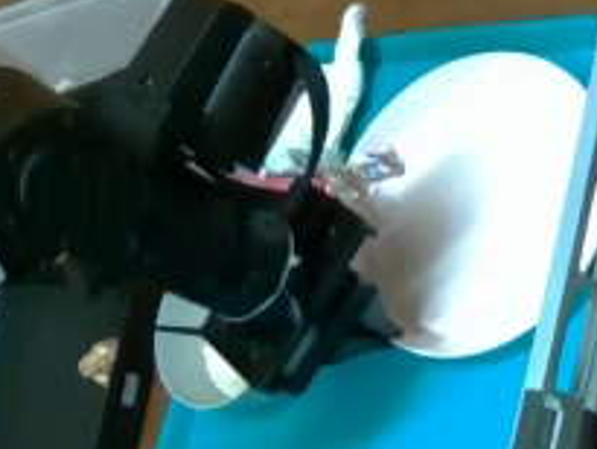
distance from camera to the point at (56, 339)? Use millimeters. 803 millimeters
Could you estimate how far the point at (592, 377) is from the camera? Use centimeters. 42.6 centimeters
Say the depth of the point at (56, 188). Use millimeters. 360 millimeters
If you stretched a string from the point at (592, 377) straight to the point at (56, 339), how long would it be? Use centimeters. 50.8 centimeters
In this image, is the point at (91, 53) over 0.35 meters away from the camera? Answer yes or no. Yes
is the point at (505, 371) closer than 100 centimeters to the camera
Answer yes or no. Yes
